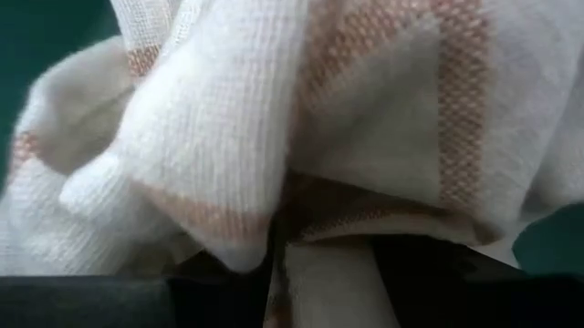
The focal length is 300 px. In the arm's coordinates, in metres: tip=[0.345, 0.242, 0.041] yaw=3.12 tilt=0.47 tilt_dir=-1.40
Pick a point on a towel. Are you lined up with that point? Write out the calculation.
Towel: at (327, 121)
Going straight down, the gripper lands at: (322, 218)
Offset right in the picture ≈ 0.003 m
Offset up in the picture ≈ 0.023 m
Picture right, in the arm's axes = (cos(yaw), sin(yaw)) = (cos(3.12), sin(3.12)) = (-1.000, 0.022)
Picture up, in the arm's axes = (-sin(yaw), cos(yaw)) = (-0.022, -1.000)
Move = offset right × picture right + offset up × picture up = 0.003 × (-1.000, 0.022) + 0.023 × (-0.022, -1.000) = (-0.004, -0.023) m
Target = tip + move = (0.345, 0.242) + (-0.004, -0.023) = (0.341, 0.219) m
Distance to move = √((-0.004)² + (-0.023)²) = 0.023 m
Lined up (within 0.02 m)? 0.023 ≥ 0.02, so no
